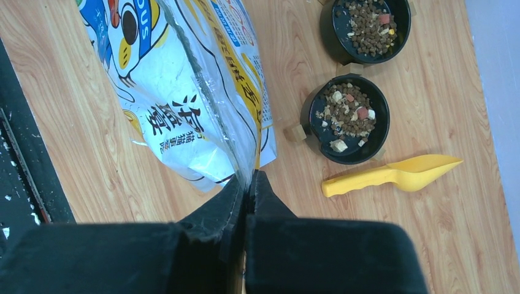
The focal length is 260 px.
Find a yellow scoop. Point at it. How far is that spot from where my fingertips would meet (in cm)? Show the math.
Where the fingertips would meet: pixel (246, 177), depth ≈ 14.9 cm
Yellow scoop: pixel (412, 173), depth ≈ 39.2 cm
Ahead = object depth - fingertip depth = 39.2 - 14.9 = 24.3 cm
Right of the fingertips ≈ 23.9 cm
Down from the fingertips ≈ 2.3 cm
Total distance = √(ahead² + right² + down²) = √(24.3² + 23.9² + 2.3²) = 34.2 cm
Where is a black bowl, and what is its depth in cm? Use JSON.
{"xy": [356, 154], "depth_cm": 39.4}
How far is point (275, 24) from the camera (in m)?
0.393
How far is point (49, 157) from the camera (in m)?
0.337
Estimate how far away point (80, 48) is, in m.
0.338
